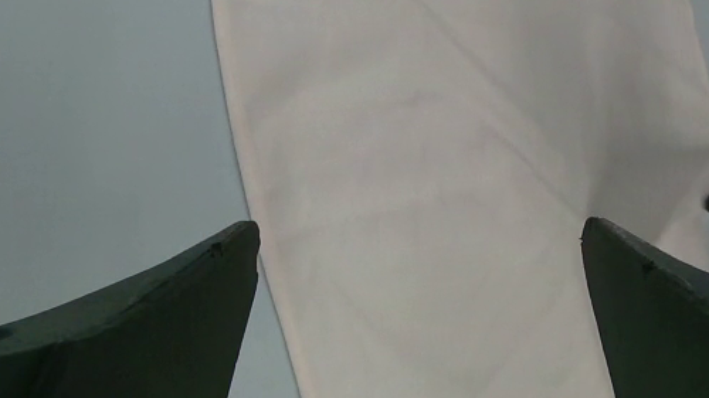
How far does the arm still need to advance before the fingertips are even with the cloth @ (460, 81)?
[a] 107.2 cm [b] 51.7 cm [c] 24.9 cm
[c] 24.9 cm

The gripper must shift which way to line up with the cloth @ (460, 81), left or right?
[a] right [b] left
[a] right

